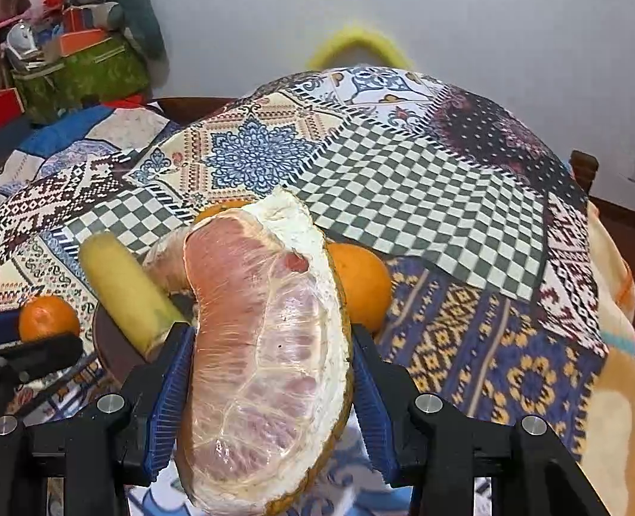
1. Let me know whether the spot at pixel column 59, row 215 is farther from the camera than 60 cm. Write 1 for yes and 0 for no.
0
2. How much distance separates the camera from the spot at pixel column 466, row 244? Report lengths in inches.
11.8 in
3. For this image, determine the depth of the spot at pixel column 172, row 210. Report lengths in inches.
13.5 in
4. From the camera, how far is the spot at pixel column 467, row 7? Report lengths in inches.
38.1 in
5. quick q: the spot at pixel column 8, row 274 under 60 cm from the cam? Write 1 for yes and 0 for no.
1
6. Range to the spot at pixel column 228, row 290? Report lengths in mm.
117 mm
